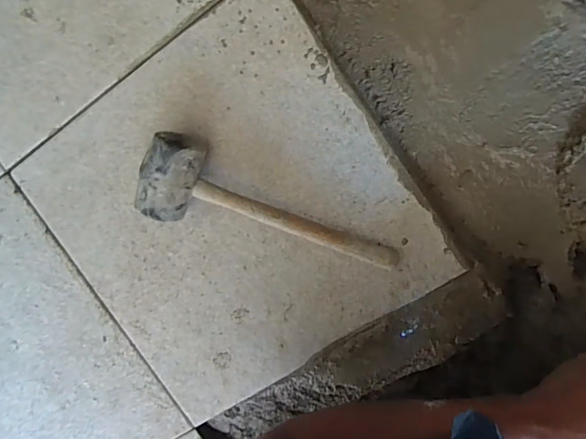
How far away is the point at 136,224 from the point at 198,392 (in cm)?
22.8

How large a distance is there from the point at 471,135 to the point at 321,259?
0.215m

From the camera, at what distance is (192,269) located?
515 millimetres

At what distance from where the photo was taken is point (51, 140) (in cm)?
50.0

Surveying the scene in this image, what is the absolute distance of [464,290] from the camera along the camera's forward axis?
484 mm

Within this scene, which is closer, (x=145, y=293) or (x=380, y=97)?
(x=380, y=97)

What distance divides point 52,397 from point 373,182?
1.649ft

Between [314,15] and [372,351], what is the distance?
394 mm

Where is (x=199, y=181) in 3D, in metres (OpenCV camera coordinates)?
(-0.102, -0.041, 0.453)

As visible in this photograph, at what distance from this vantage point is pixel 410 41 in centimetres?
45.1

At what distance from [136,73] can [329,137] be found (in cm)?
23.4

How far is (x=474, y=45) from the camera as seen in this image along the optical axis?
0.443 m

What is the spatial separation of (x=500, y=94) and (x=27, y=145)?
55.1 cm

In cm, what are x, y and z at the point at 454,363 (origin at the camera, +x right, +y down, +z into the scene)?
(20.1, 17.8, 53.9)

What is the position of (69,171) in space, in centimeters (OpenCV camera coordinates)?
(-27.4, -5.9, 50.9)

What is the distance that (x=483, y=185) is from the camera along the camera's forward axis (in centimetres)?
47.0

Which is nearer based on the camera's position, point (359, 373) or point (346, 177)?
point (346, 177)

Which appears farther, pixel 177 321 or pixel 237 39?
pixel 177 321

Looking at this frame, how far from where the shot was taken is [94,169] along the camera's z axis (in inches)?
19.78

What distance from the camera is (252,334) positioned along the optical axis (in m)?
0.522

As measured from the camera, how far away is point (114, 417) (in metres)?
0.569
